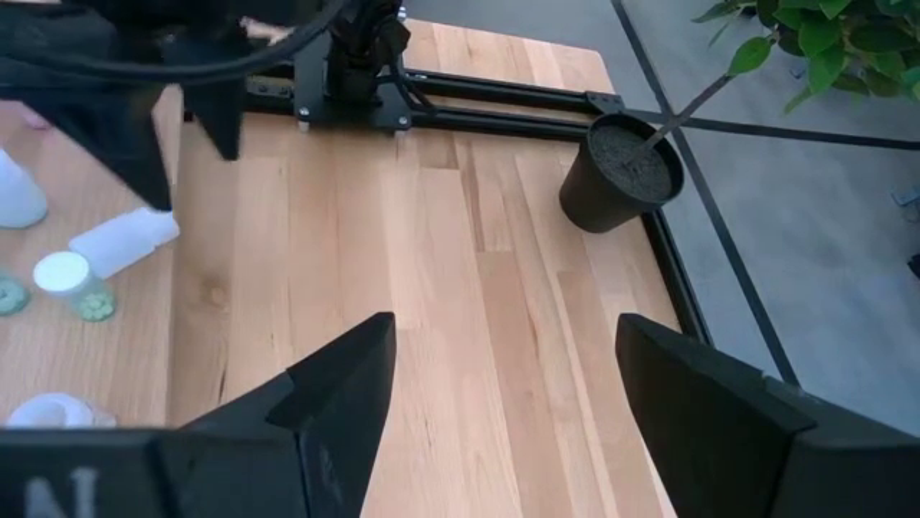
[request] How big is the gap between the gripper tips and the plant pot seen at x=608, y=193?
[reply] About 41.8 centimeters straight-line.
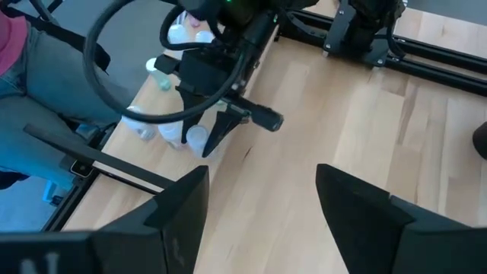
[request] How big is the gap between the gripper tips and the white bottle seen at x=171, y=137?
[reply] About 28.7 centimeters straight-line.
